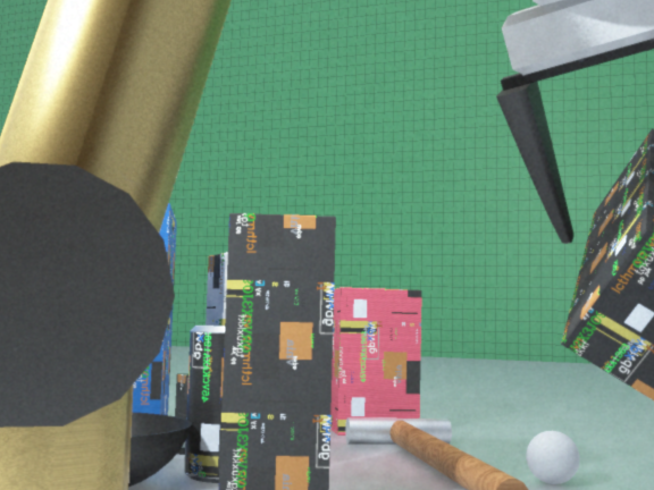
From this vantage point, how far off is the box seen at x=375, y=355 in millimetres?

938 mm.

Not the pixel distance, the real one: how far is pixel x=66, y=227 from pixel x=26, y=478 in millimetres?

94 mm.

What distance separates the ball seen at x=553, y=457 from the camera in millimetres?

656 mm.

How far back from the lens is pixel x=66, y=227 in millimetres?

297 mm.

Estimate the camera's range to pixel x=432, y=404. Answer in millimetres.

1299 mm.

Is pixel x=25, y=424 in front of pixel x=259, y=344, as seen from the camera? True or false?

True.

